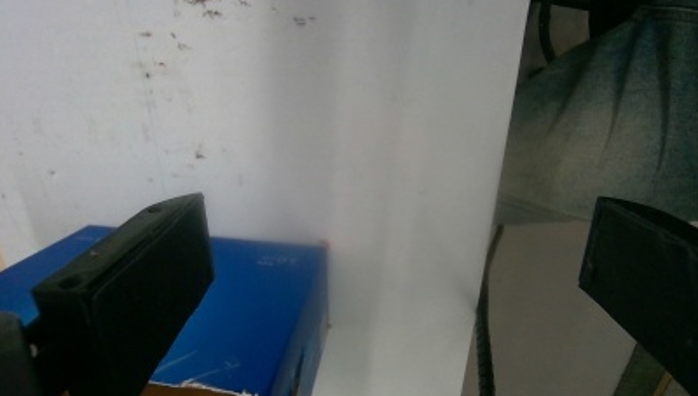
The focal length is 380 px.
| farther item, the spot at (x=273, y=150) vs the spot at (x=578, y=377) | The spot at (x=578, y=377). |
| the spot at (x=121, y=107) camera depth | 32.7 cm. |
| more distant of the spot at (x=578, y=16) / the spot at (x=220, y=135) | The spot at (x=578, y=16). |
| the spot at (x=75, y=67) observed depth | 31.8 cm. |
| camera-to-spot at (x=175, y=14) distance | 29.0 cm. |
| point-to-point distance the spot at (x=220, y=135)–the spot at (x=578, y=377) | 135.7 cm. |
